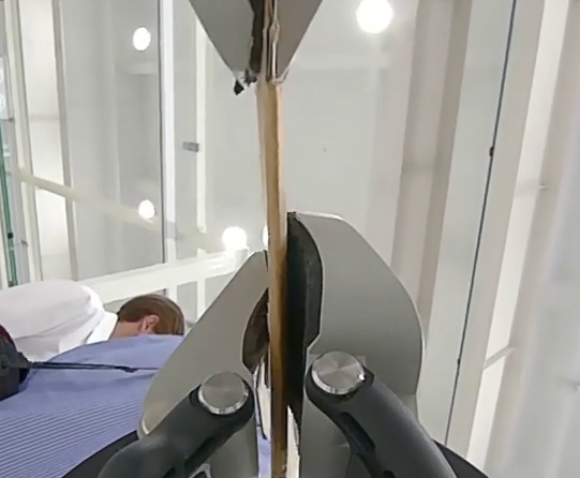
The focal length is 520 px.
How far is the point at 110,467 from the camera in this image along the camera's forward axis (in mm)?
74

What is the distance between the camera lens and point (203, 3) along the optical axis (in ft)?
0.348

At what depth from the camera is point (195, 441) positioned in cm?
7.8

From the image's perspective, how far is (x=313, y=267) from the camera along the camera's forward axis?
0.106 m

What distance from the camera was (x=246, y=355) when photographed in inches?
3.87

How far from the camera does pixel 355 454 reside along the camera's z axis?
80 millimetres

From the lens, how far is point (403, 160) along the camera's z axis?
3.523m

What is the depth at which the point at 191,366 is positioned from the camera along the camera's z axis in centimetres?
9.5
